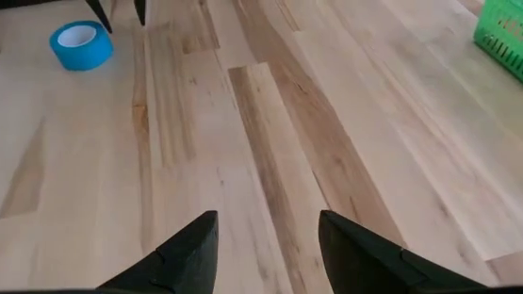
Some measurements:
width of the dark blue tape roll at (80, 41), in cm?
Looks like 5.9 centimeters.
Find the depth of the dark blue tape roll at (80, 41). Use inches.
The depth is 14.0 inches.
